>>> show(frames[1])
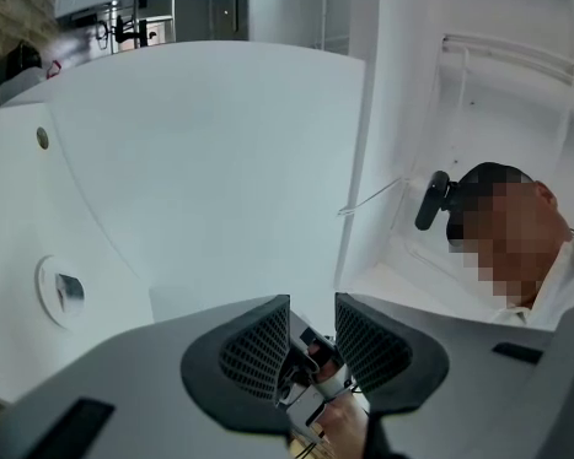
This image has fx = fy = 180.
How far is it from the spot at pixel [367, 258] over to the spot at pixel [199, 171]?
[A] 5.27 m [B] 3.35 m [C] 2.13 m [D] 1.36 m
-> [C] 2.13 m
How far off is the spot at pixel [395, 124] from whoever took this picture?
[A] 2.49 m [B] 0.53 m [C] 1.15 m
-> [C] 1.15 m
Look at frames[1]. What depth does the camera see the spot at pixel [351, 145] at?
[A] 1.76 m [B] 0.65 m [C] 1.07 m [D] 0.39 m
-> [C] 1.07 m
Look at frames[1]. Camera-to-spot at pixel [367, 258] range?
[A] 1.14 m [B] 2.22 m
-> [B] 2.22 m
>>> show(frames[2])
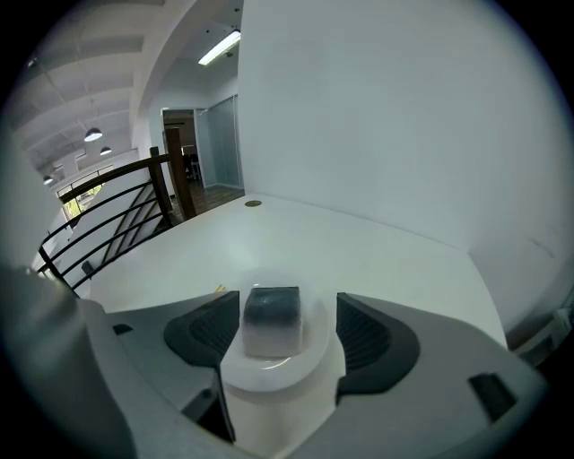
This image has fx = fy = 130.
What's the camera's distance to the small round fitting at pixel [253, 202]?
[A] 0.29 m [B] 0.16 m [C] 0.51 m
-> [C] 0.51 m
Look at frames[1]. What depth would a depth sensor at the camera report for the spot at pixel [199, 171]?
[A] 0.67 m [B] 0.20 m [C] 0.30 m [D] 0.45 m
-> [A] 0.67 m
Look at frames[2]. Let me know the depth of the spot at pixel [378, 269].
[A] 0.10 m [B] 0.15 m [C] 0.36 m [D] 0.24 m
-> [D] 0.24 m
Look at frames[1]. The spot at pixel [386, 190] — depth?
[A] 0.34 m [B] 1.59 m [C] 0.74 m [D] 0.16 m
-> [B] 1.59 m
